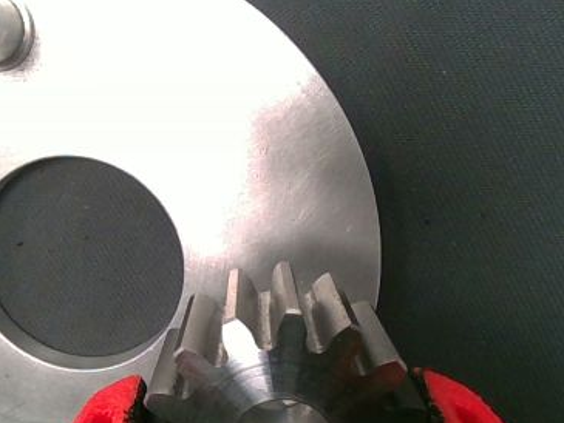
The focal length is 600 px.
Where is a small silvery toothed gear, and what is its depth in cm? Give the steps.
Pixel: (285, 399)
Edge pixels: (147, 406), (425, 415)
Span in the image = sqrt((425 - 147)^2 + (415 - 406)^2) = 278 px
Real span: about 3.9 cm
Depth = focal length * real span / span in the image = 600 * 3.9 / 278 = 8.4 cm
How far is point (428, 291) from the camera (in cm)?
13.3
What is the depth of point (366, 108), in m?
0.125
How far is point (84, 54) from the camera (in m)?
0.120
